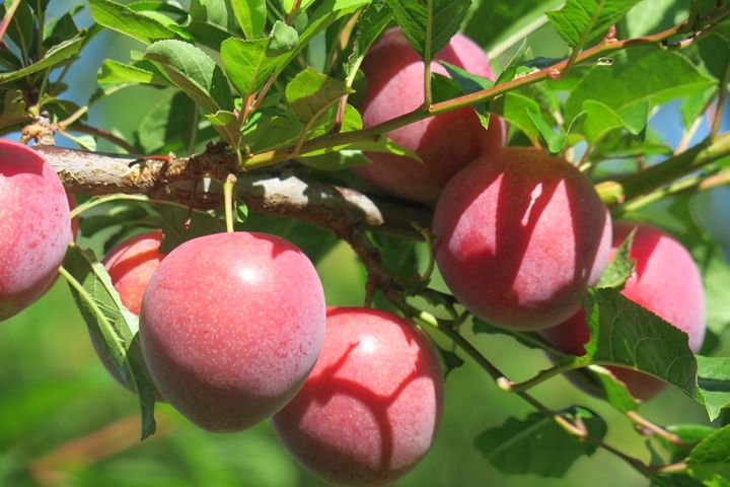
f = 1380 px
Kindly provide the distance between the green leaf at pixel <112, 327> and the tree branch at pixel <247, 187>. In millimeters, please. Use a full sentence.
Going straight from the green leaf at pixel <112, 327> to the tree branch at pixel <247, 187> covers 56 millimeters.

Give an estimate of the distance between the plum stem at pixel <538, 376> and the pink fruit at pixel <231, 328>. In millimeters, please. Use a full sentence.
A string stretched from the plum stem at pixel <538, 376> to the pink fruit at pixel <231, 328> would measure 103 millimeters.

Straight-line distance, the point at <238, 383> to the point at <529, 285>? In millimeters, please. Use a full sentence.
The straight-line distance between the point at <238, 383> and the point at <529, 285> is 93 millimeters.

From this vantage point, how far off is the green leaf at pixel <112, 327>? In millimeters, please. Use a full sentence.
The estimated depth of the green leaf at pixel <112, 327> from the camera is 373 millimeters.

How far away from the viewer does the pink fruit at pixel <231, 328> sit? In millimeters, please. Use a full sentence.
Along the camera's viewing axis, the pink fruit at pixel <231, 328> is 338 millimeters out.

What's the straight distance from the point at <604, 41> over to the point at <350, 342>? In millimeters, please. Use a full sentence.
The direct distance between the point at <604, 41> and the point at <350, 342> works out to 109 millimeters.

Estimate the camera's range to the point at <350, 342>. In millimeters, please. Use a full sentence.
The range from the camera to the point at <350, 342> is 387 millimeters.

The plum stem at pixel <538, 376> — depth? In millimeters, please. Use a full sentence.
The range from the camera to the plum stem at pixel <538, 376> is 396 millimeters.

